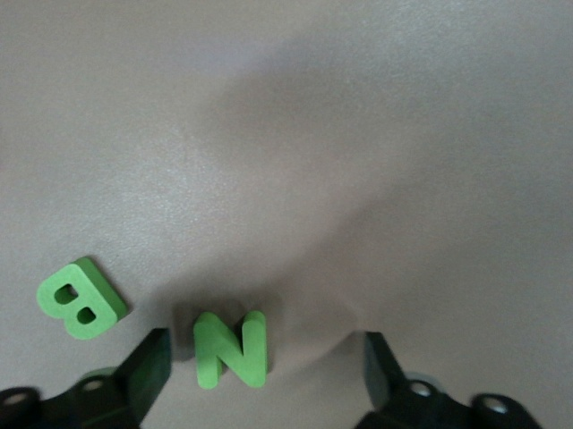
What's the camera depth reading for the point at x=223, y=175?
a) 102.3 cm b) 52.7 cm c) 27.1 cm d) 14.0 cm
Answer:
d
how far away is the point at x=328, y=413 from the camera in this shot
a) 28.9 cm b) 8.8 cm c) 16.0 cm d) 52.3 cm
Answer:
c
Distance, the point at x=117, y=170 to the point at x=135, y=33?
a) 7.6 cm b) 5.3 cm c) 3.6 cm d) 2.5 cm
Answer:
b
